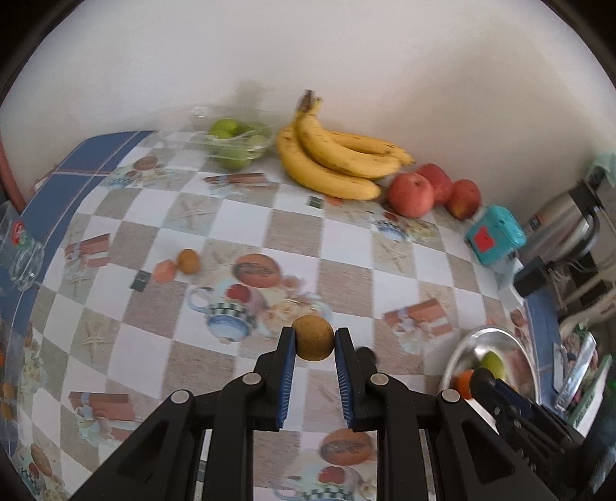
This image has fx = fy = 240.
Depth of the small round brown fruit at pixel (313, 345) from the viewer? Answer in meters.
0.117 m
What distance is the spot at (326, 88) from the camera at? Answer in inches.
12.2 in
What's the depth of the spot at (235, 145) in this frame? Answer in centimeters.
27.5 cm
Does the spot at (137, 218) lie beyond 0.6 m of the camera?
no
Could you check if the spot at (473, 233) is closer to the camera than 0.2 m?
no
